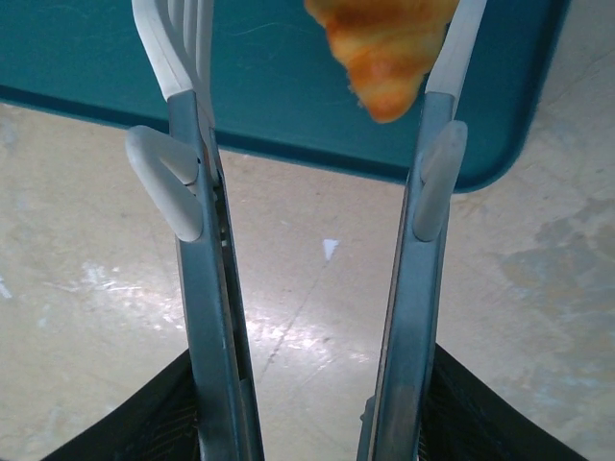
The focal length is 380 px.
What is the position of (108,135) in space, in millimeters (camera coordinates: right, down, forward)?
(-127, -59, 238)

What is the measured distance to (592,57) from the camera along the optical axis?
19.9 centimetres

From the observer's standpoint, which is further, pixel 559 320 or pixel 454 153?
pixel 559 320

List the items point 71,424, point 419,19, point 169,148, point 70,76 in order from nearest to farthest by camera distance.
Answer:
point 169,148
point 419,19
point 70,76
point 71,424

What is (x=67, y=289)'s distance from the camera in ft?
0.858

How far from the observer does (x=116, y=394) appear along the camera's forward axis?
0.272 meters

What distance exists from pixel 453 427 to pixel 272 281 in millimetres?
183

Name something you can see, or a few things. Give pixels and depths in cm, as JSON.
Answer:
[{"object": "cropped croissant", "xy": [384, 48], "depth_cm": 17.6}]

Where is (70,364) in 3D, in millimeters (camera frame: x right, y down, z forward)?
(-173, 99, 272)

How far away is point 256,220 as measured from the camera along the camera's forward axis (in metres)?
0.237

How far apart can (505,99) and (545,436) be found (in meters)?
0.193

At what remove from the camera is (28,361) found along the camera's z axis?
0.906ft

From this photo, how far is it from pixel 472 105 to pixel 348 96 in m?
0.068

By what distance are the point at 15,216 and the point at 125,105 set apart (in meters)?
0.115

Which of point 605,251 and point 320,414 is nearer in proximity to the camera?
point 605,251

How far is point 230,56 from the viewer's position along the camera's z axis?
216 millimetres

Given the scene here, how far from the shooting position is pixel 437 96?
84 mm

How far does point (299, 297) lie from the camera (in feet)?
0.796
